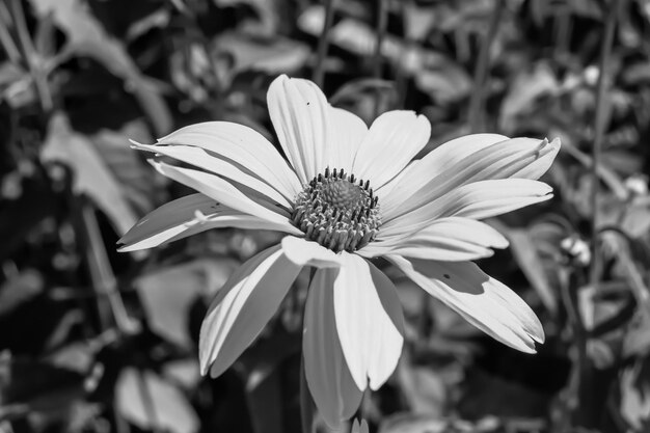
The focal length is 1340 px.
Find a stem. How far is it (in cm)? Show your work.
Position in the image: (103, 271)
Edge pixels: (81, 198), (123, 333)
Span in the image = √((123 − 81)² + (333 − 198)²) = 141 px
Actual span ≈ 4.0 cm
Depth = focal length × actual span ÷ span in the image = 1340 × 4.0 ÷ 141 = 38.0 cm
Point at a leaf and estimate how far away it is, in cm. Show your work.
Position in the image: (87, 171)
Edge pixels: (50, 120), (131, 226)
Span in the image = √((131 − 50)² + (226 − 120)²) = 133 px
Actual span ≈ 3.3 cm
Depth = focal length × actual span ÷ span in the image = 1340 × 3.3 ÷ 133 = 33.2 cm
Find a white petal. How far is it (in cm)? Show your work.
Position in the image: (190, 221)
Edge pixels: (117, 242), (292, 225)
Span in the image = √((292 − 117)² + (242 − 225)²) = 176 px
Actual span ≈ 3.3 cm
Depth = focal length × actual span ÷ span in the image = 1340 × 3.3 ÷ 176 = 25.1 cm
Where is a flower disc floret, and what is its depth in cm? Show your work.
Position in the image: (337, 211)
Edge pixels: (297, 196), (378, 227)
Span in the image = √((378 − 297)² + (227 − 196)²) = 87 px
Actual span ≈ 1.8 cm
Depth = focal length × actual span ÷ span in the image = 1340 × 1.8 ÷ 87 = 27.7 cm
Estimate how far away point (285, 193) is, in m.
0.277
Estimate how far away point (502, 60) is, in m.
0.452
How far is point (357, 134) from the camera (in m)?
0.292
